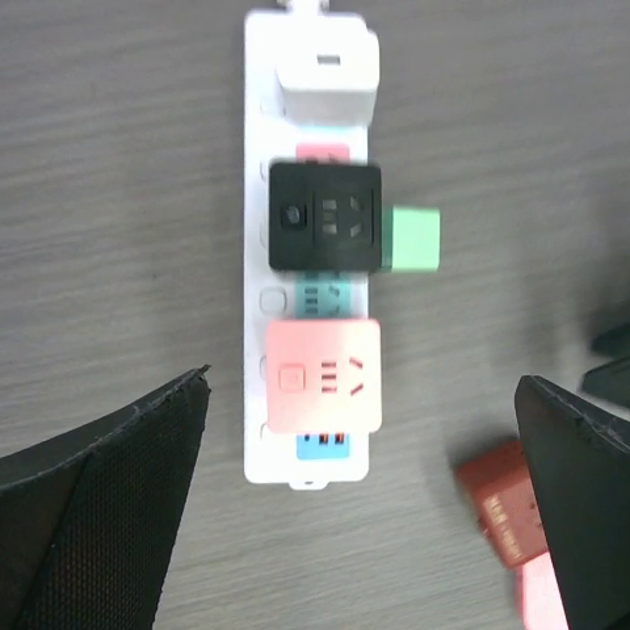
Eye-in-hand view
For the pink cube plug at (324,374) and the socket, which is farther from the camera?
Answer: The socket.
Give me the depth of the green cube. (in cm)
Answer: 33.3 cm.
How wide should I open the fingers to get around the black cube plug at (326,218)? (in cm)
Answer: 5.8 cm.
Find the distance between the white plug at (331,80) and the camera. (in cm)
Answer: 27.2 cm.
